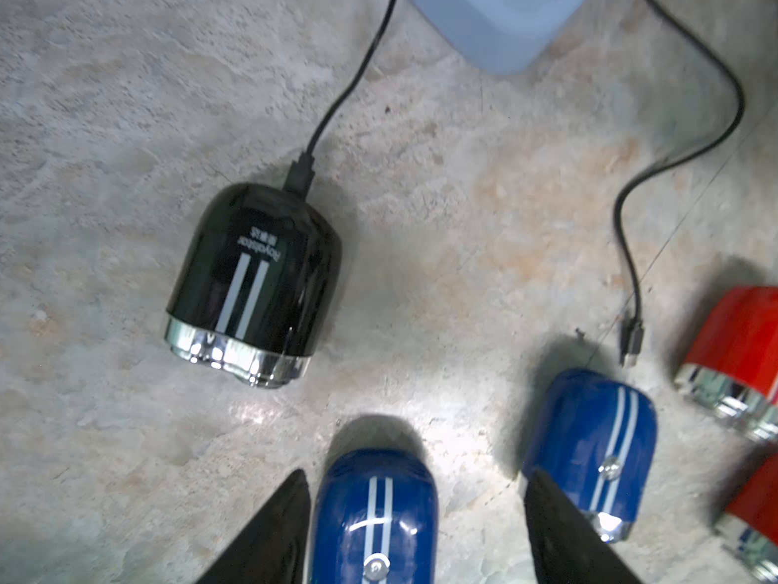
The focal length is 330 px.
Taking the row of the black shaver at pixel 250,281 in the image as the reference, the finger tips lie below it.
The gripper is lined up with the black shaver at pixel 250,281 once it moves 6.0 centimetres left and 3.7 centimetres up.
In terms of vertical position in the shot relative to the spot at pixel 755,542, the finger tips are further up.
